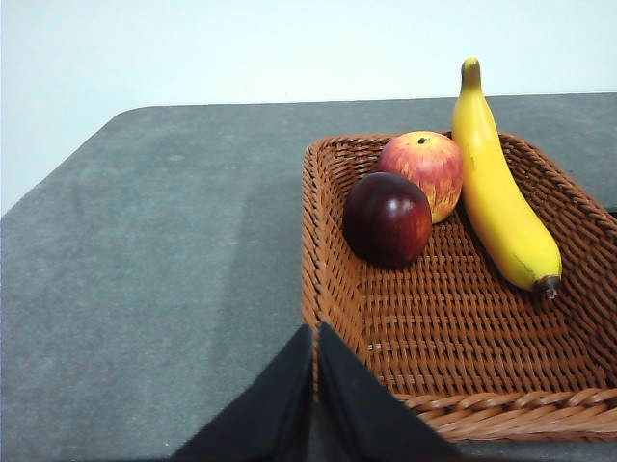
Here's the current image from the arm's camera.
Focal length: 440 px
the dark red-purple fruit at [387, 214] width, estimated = 0.064 metres.
